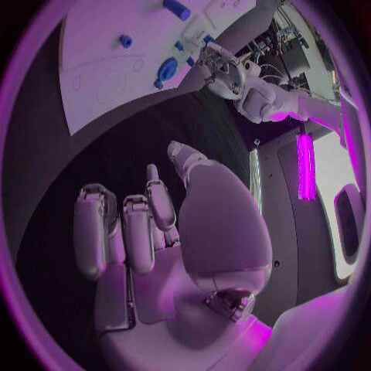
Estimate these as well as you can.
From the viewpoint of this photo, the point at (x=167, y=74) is 21.3 centimetres away.
